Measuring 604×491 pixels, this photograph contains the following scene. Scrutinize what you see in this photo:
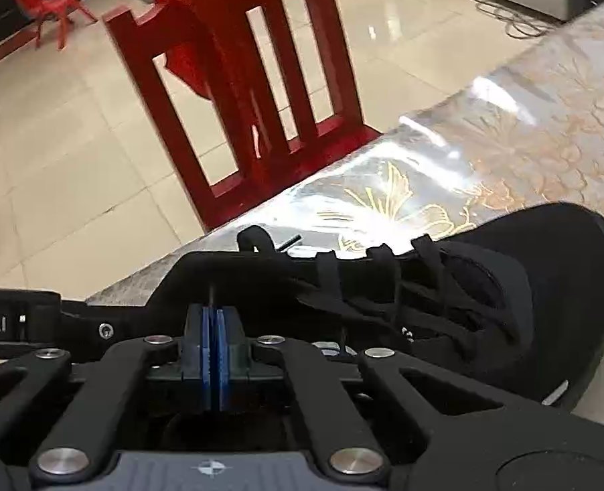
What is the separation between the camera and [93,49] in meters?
2.51

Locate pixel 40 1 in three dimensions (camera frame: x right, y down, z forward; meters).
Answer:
(-1.722, -1.636, 2.733)

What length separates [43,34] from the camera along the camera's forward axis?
116.50 inches

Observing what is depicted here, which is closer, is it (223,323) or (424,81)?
(223,323)

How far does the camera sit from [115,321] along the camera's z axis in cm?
15.2

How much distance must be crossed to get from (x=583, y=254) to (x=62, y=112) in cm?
235.5

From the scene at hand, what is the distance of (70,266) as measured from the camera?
1419 mm

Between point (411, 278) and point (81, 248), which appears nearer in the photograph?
point (411, 278)

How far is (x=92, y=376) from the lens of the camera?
7.8cm

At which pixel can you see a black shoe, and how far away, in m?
(514, 293), 0.184 m

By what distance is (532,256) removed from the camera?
203 mm

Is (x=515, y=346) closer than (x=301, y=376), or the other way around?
(x=301, y=376)

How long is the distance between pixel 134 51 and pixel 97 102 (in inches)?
64.46

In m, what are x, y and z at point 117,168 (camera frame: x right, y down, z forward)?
(-0.661, -0.274, 1.696)

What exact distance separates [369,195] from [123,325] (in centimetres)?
21.5

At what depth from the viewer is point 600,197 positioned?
0.29 meters

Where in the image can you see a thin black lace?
(444,270)

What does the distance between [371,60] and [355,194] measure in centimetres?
162.8

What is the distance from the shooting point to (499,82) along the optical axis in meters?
0.38
